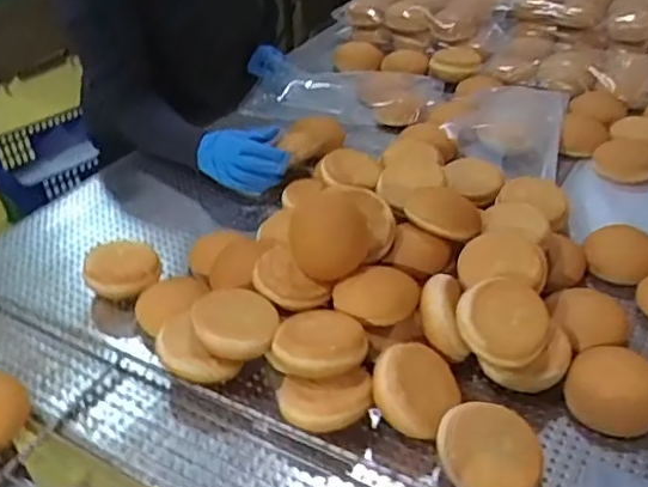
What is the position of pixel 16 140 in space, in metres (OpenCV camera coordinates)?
(-1.143, -0.382, 2.553)

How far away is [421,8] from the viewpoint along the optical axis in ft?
4.685

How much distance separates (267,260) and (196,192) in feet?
1.147

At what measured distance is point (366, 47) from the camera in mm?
1369

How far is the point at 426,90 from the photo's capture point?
4.217 ft

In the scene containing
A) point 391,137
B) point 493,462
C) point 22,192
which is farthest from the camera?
point 22,192

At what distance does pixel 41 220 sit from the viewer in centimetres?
107.6

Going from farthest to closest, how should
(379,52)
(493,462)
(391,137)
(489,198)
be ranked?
(379,52) → (391,137) → (489,198) → (493,462)

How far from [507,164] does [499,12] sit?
1.382ft

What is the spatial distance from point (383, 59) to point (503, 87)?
256 millimetres

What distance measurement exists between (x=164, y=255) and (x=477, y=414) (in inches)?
20.20

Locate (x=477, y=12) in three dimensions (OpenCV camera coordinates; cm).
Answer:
(30.4, -45.7, 137.7)

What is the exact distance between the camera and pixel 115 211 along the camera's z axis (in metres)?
1.065

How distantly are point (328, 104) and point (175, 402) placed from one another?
0.684 m

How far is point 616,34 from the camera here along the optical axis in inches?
49.72

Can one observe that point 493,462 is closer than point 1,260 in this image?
Yes

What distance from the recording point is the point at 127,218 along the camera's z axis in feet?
3.410

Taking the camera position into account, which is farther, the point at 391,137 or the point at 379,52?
the point at 379,52

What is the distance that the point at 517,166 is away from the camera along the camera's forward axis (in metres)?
1.095

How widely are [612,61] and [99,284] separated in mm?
1014

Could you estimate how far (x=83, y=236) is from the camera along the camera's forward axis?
1.041 meters

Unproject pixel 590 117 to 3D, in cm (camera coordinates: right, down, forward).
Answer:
(41.7, -19.7, 109.2)

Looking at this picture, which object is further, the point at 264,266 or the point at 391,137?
the point at 391,137
